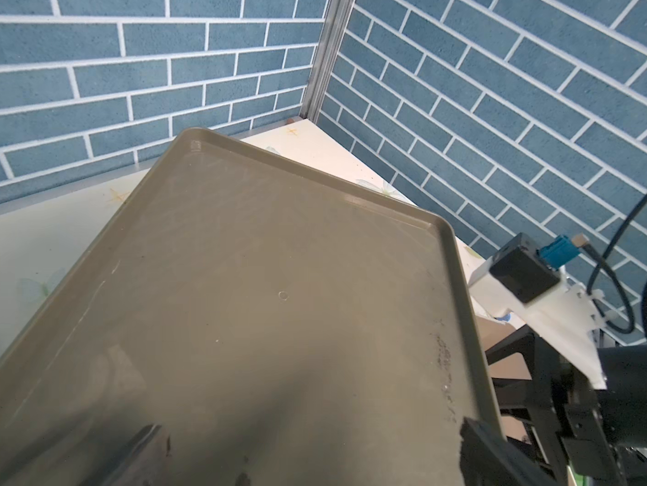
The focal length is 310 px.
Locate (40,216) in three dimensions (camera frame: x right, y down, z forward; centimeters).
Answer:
(-33.5, -3.0, 35.2)

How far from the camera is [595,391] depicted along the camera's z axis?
193 millimetres

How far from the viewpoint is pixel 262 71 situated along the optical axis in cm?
57.1

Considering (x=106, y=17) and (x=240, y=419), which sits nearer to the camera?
(x=240, y=419)

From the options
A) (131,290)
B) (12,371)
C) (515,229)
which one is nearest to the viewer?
(12,371)

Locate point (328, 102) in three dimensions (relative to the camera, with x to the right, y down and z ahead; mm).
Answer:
(11, -301, 722)

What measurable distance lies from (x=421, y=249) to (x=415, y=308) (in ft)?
0.153

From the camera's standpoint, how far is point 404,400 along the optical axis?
0.445ft

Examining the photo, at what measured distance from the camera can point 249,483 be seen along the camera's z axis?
102 millimetres

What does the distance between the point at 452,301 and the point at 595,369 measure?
0.097m

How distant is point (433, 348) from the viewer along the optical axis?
0.510 ft

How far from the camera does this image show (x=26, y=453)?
85 mm

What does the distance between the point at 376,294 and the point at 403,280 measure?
0.022 m

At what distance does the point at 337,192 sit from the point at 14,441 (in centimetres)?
18.2

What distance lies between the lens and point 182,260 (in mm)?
138

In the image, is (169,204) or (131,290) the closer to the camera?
(131,290)

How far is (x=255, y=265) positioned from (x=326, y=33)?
2.086 ft

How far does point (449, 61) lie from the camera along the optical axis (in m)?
0.555

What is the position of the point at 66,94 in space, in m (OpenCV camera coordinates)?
(-0.297, -0.161, 0.350)

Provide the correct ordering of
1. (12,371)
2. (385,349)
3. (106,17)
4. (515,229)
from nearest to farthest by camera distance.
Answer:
(12,371) → (385,349) → (106,17) → (515,229)

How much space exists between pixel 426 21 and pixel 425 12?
0.012 meters

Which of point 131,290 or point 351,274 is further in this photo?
point 351,274

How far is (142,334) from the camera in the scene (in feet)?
0.377
